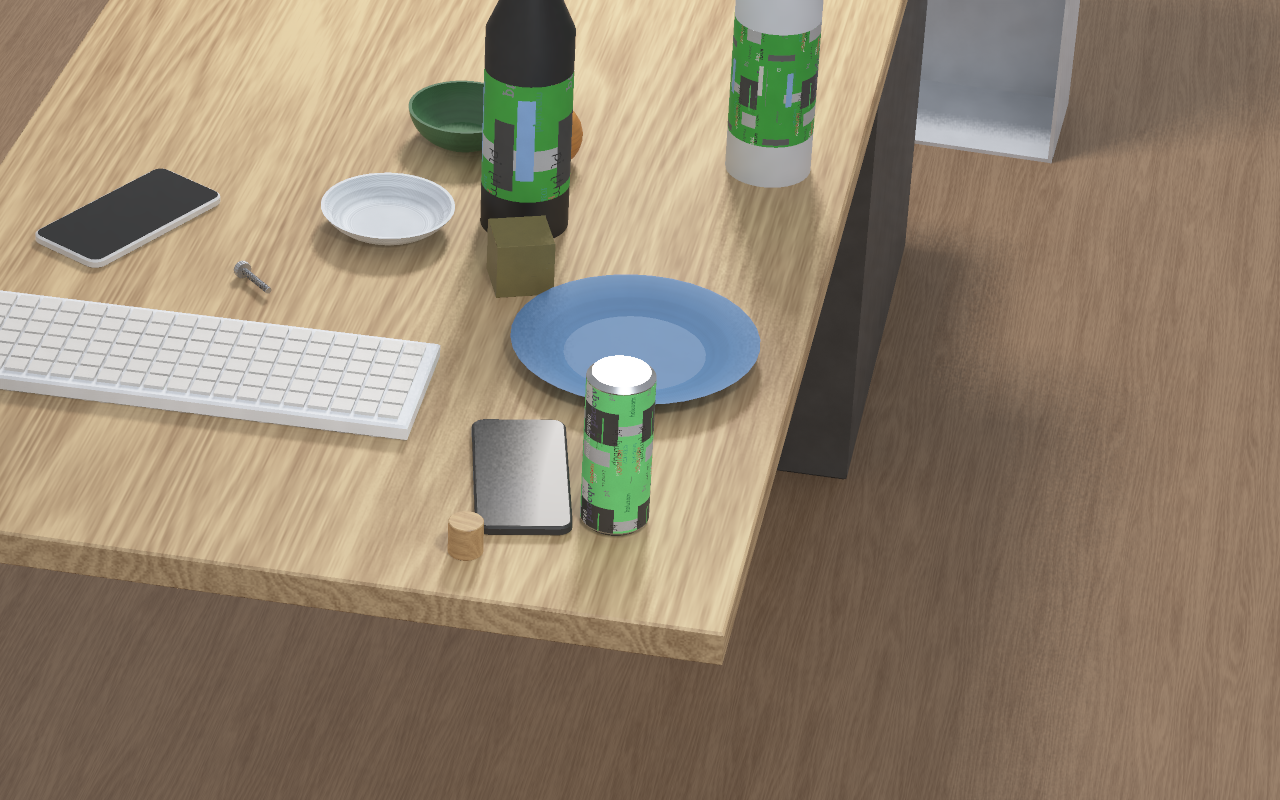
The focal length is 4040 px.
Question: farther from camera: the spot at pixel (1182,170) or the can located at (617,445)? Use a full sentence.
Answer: In this photo, of the spot at pixel (1182,170) and the can located at (617,445), the more distant one is the spot at pixel (1182,170).

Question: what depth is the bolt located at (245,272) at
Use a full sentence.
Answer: The distance between the lens and the bolt located at (245,272) is 3.37 meters.

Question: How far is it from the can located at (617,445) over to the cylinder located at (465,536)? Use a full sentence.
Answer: As the crow flies, the can located at (617,445) to the cylinder located at (465,536) is 0.13 meters.

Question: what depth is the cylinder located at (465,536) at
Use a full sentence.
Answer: In camera coordinates, the cylinder located at (465,536) has a depth of 3.03 meters.

